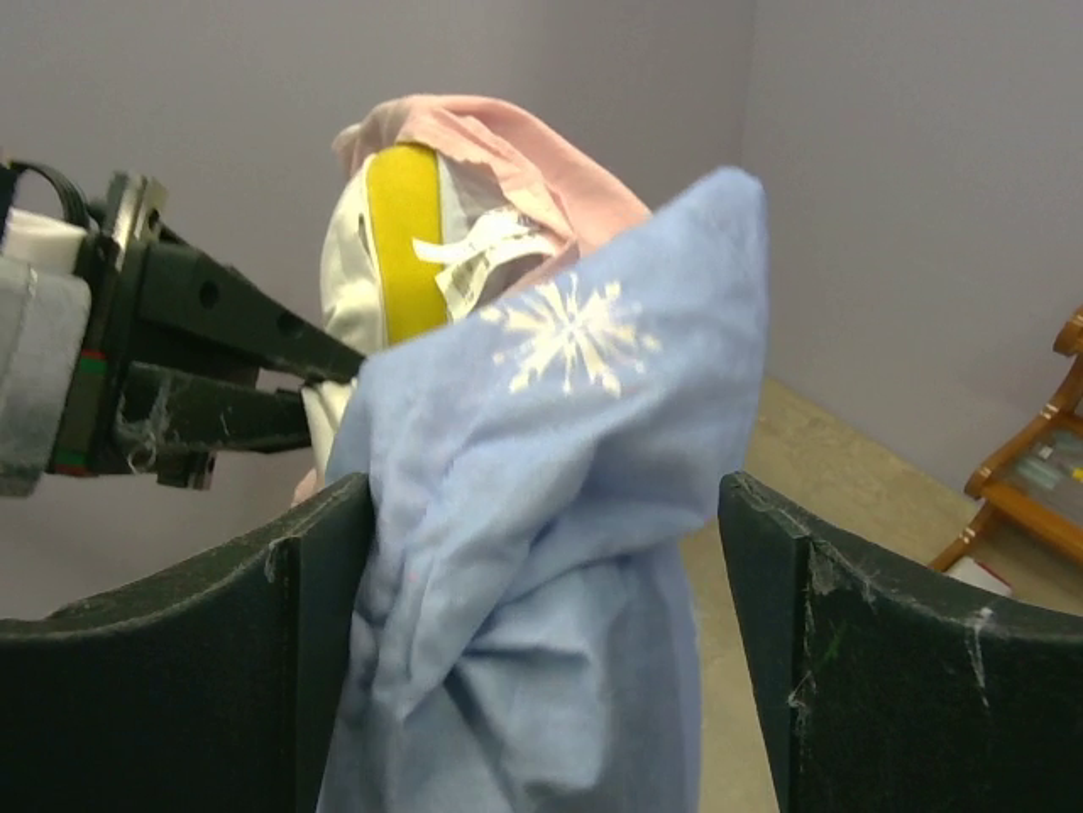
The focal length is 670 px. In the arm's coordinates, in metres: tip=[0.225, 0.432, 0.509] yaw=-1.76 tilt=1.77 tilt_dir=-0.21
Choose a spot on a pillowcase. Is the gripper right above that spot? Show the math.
Pillowcase: pixel (559, 424)
Where the gripper would land: (547, 486)
Error right in the picture: about 0.005 m
Error up in the picture: about -0.006 m (as if seen from straight overhead; perspective puts the point's pixel above the landing spot)
Picture right, in the arm's axes = (cos(yaw), sin(yaw)) = (cos(-1.76), sin(-1.76)) = (-0.188, -0.982)
Picture up, in the arm's axes = (-sin(yaw), cos(yaw)) = (0.982, -0.188)
Move = error right * picture right + error up * picture up = 0.005 * (-0.188, -0.982) + (-0.006) * (0.982, -0.188) = (-0.007, -0.004) m
New position = tip + move = (0.225, 0.432) + (-0.007, -0.004) = (0.218, 0.428) m
Distance to move = sqrt((-0.007)^2 + (-0.004)^2) = 0.008 m
Lined up (within 0.02 m)? 0.008 < 0.02, so yes
